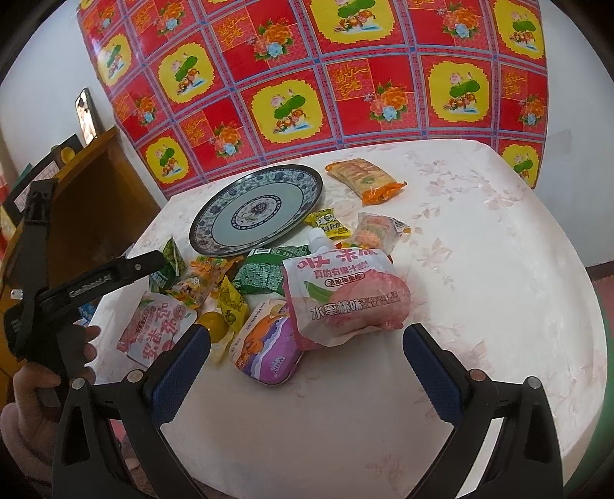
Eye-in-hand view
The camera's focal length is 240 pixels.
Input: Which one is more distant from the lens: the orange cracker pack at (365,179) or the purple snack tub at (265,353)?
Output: The orange cracker pack.
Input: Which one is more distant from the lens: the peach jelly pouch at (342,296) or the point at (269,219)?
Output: The point at (269,219).
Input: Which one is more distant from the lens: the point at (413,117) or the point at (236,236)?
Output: The point at (413,117).
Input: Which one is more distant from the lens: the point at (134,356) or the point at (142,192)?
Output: The point at (142,192).
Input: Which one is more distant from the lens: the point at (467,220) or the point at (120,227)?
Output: The point at (120,227).
